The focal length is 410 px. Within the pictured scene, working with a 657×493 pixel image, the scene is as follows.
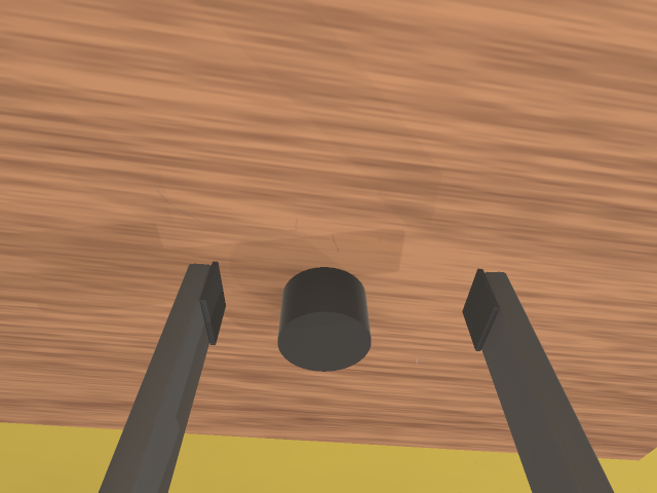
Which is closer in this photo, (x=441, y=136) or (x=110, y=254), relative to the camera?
(x=441, y=136)

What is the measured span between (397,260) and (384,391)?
0.315 feet

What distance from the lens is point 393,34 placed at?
0.115 meters

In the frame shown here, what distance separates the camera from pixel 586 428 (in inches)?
10.06

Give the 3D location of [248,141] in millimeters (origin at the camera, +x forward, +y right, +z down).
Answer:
(134, -26, -35)

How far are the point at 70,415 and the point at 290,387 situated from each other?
0.132m

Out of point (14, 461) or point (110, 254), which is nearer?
point (110, 254)

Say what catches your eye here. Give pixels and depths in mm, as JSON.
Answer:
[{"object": "cylinder", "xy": [323, 320], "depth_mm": 152}]

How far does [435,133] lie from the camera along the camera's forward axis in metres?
0.133

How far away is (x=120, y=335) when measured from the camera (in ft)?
0.636

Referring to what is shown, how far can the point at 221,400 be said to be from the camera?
9.04 inches

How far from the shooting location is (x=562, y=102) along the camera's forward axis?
0.127 metres

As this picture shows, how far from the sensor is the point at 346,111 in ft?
0.421

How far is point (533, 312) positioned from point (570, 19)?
123 mm

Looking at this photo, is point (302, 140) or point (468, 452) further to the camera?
point (468, 452)

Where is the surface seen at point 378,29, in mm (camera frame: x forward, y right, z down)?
(114, 14, -61)

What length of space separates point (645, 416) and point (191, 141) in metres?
0.297

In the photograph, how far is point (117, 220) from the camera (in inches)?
6.02
